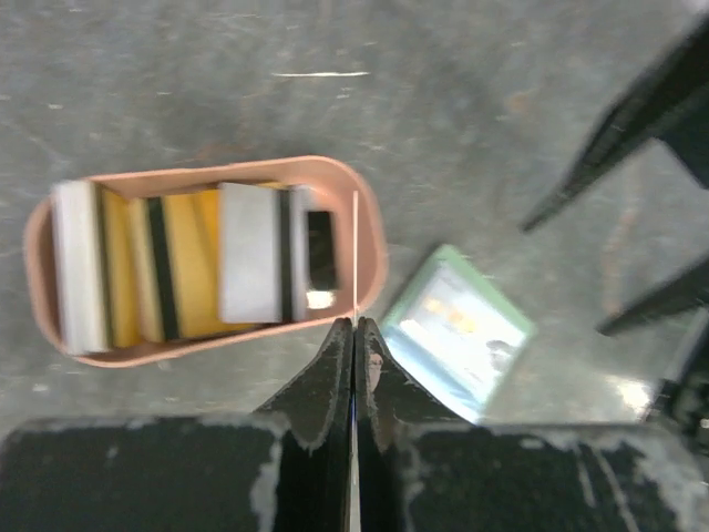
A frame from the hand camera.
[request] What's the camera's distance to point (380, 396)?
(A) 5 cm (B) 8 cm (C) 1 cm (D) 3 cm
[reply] B
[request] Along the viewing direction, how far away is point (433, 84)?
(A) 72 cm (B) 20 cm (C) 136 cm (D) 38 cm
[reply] D
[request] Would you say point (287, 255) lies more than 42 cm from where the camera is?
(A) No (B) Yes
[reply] A
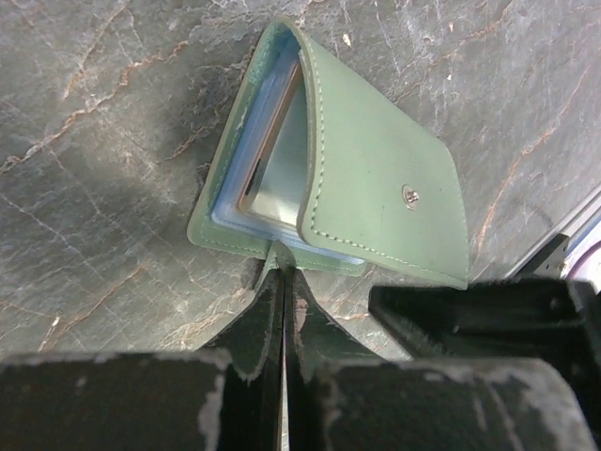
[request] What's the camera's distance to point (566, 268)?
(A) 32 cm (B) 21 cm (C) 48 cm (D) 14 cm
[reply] C
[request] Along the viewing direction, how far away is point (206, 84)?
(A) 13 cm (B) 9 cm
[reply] A
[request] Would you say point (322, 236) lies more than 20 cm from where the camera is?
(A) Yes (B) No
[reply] B
